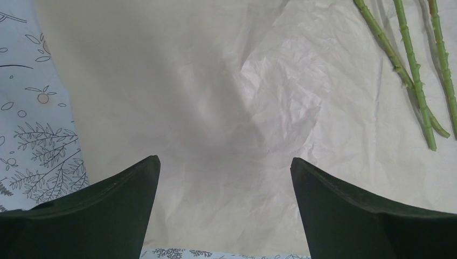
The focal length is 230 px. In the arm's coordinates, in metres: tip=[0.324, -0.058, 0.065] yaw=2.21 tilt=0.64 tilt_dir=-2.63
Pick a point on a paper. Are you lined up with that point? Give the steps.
Paper: at (226, 86)
Where the gripper would land, going straight down: (221, 138)
Error right in the image ≈ 0.004 m
Error up in the image ≈ 0.046 m
Image right, in the arm's axes = (cos(yaw), sin(yaw)) = (cos(2.21), sin(2.21)) = (-0.597, 0.803)
Image up, in the arm's axes = (-sin(yaw), cos(yaw)) = (-0.803, -0.597)
Move = error right × image right + error up × image up = 0.004 × (-0.597, 0.803) + 0.046 × (-0.803, -0.597) = (-0.039, -0.024) m
Target = tip + move = (0.324, -0.058) + (-0.039, -0.024) = (0.285, -0.082) m
Length of the move = √((-0.039)² + (-0.024)²) = 0.046 m
Lined up (within 0.02 m)? 0.046 ≥ 0.02, so no
